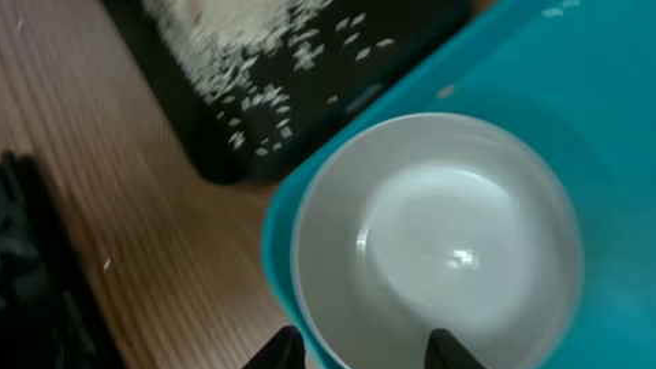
### Determine whether the point at (632,175) is positioned farther from the camera than the point at (155,331).
Nope.

### How far do you reckon the point at (632,175) is from the point at (155,331)?
They're about 28.8cm apart.

### Please tell me the depth of the point at (399,248) as seen from the camera.
The point at (399,248) sits about 23.2cm away.

### Work out how far the point at (494,75) is from the point at (37,105).
I get 34.9cm.

### I'd like the distance from the camera to the point at (447,64).
The point at (447,64) sits about 23.3cm away.

### Roughly how much farther back than the point at (550,361) is the point at (494,75)?
It's 3.2cm deeper.

